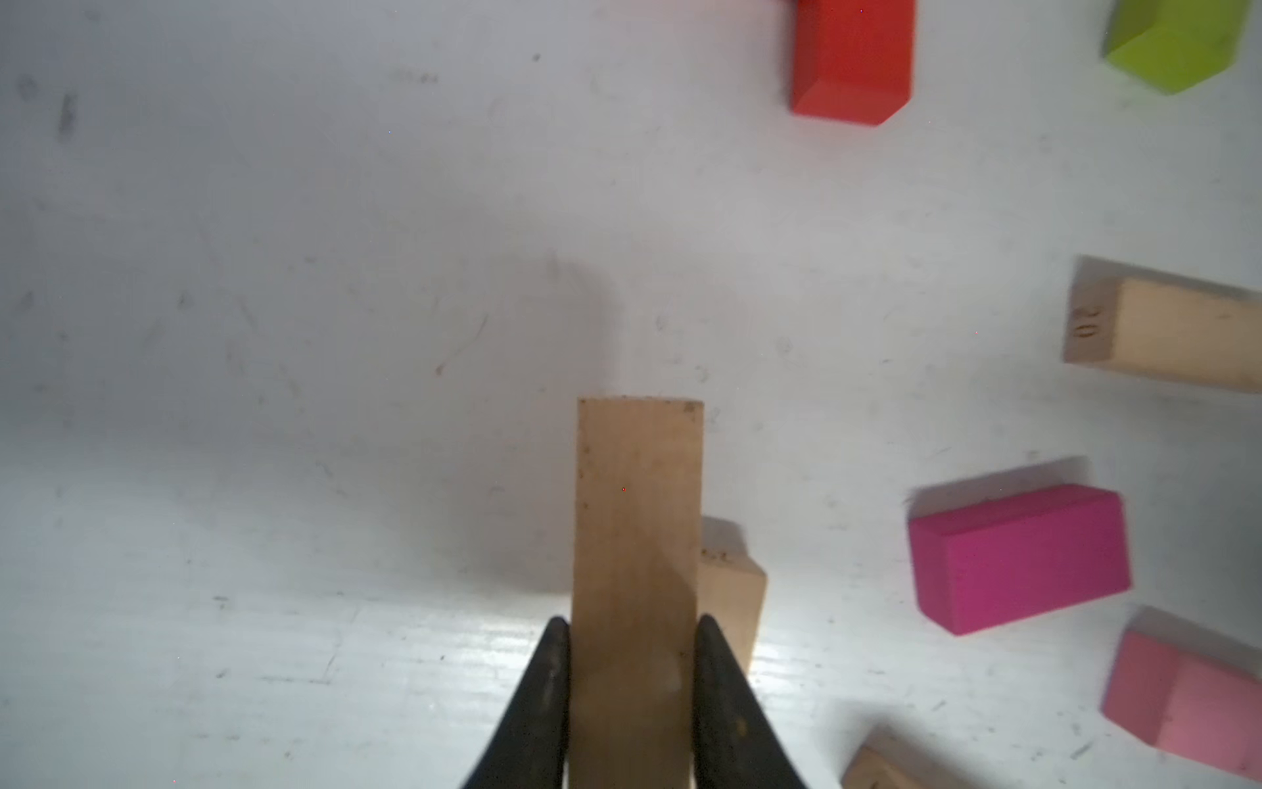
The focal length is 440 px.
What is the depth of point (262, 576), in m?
0.12
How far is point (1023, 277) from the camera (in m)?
0.14
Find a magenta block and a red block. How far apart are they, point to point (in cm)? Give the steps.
Magenta block: at (1027, 554), depth ≈ 12.8 cm
Red block: at (856, 37), depth ≈ 11.9 cm
Difference across the image ≈ 14.4 cm
Depth difference = 12.8 - 11.9 = 0.9 cm
Distance = √(difference across the image² + depth difference²) = √(14.4² + 0.9²) = 14.4 cm
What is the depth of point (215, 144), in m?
0.12
